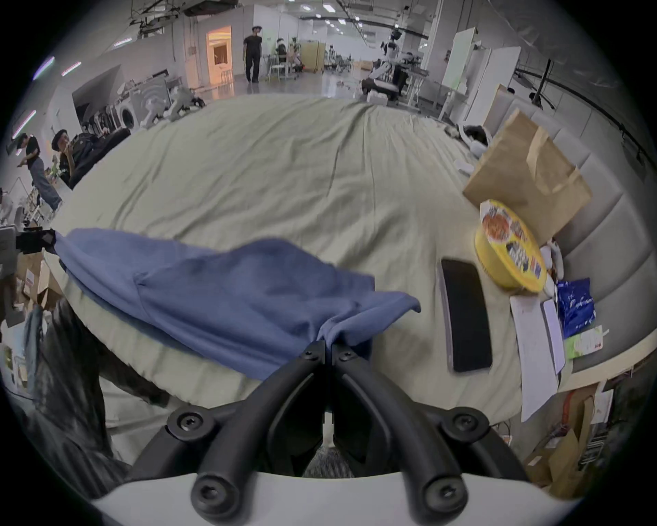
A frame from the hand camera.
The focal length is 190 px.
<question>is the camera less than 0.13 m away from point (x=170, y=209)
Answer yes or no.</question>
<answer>No</answer>
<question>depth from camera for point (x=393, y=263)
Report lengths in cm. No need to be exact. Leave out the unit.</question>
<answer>25</answer>
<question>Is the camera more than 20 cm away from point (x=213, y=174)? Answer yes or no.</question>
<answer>Yes</answer>
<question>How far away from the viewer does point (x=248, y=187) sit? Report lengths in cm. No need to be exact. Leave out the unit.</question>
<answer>30</answer>
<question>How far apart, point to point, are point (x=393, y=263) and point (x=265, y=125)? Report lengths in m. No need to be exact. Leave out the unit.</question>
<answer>0.52</answer>
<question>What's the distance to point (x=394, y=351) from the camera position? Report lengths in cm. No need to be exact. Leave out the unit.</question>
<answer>19</answer>
